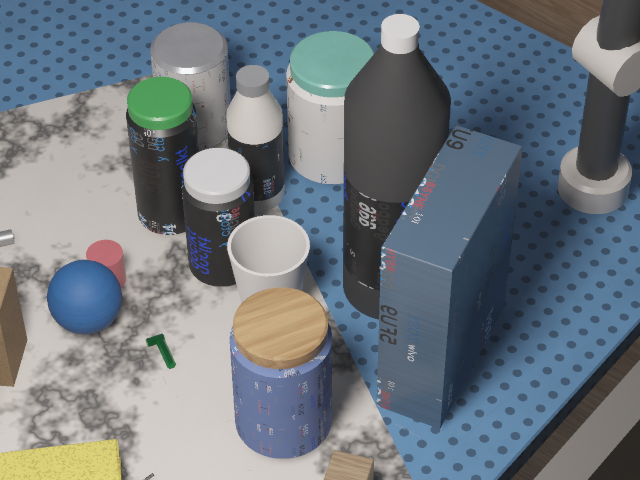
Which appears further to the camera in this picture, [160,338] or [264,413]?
[160,338]

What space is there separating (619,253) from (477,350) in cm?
19.1

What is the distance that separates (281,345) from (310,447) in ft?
0.41

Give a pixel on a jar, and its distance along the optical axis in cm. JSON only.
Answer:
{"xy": [215, 211], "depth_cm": 152.2}

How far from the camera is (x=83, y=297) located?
59.83 inches

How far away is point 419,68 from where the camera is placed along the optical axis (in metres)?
1.39

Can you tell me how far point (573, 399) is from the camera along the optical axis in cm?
152.7

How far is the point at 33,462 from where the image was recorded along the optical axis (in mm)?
1431

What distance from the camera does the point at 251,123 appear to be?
158.7cm

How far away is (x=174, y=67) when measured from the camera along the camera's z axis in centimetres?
164.5

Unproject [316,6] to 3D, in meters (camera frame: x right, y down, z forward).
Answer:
(-0.004, -0.251, 1.874)

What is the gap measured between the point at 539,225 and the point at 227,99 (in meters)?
0.33

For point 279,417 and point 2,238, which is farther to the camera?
point 2,238

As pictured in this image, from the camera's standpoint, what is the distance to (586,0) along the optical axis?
3042 mm

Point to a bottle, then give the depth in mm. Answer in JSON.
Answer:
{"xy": [258, 134], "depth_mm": 1593}

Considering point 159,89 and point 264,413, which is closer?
point 264,413

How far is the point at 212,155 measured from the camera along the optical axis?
1.54m

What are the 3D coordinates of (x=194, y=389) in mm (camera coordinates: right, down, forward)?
(-110, 131, 1524)

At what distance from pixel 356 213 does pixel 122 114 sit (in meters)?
0.37
